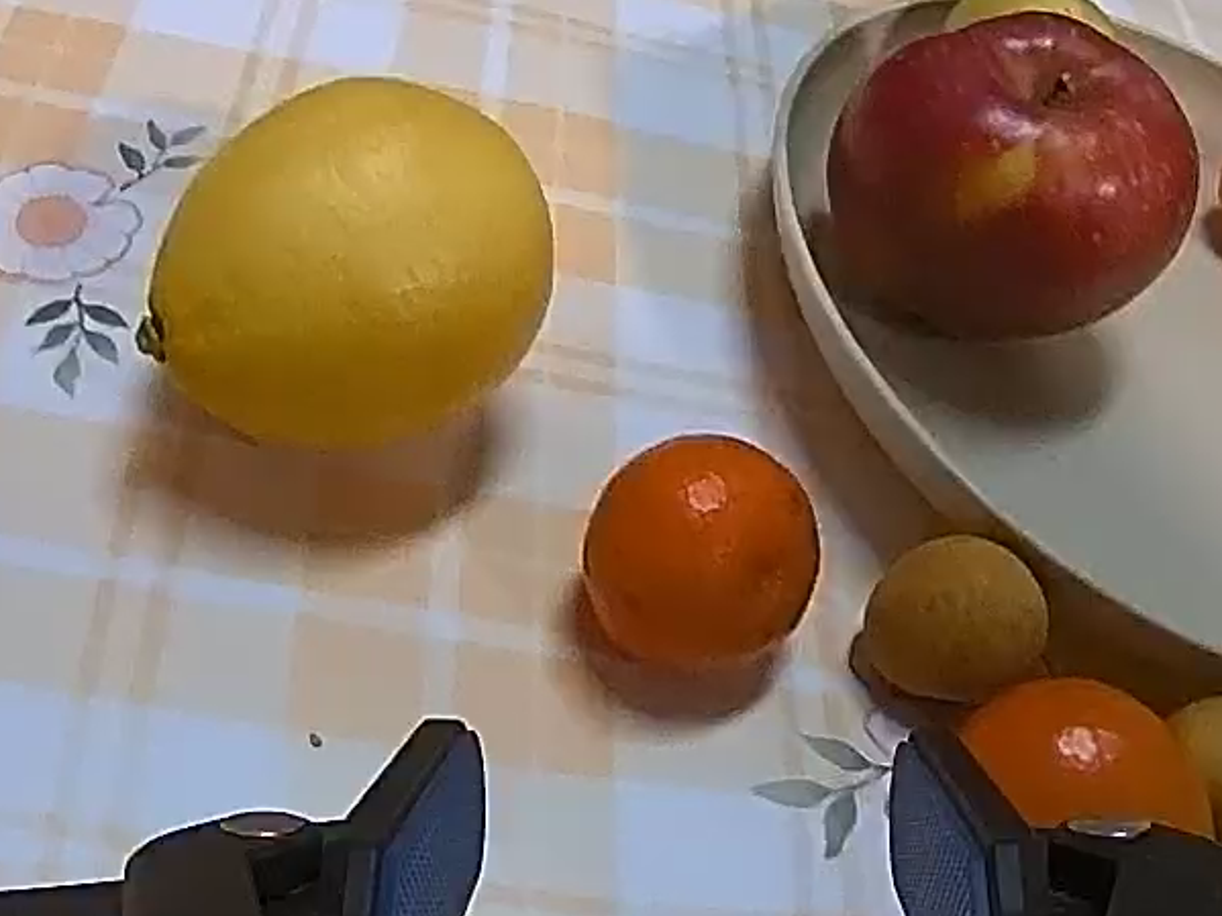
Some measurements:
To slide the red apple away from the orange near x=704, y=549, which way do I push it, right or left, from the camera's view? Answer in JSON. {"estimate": "right"}
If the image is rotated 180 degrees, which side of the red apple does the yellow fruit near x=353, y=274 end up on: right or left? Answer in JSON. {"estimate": "right"}
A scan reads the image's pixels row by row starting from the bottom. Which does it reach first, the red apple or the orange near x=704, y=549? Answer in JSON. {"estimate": "the orange"}
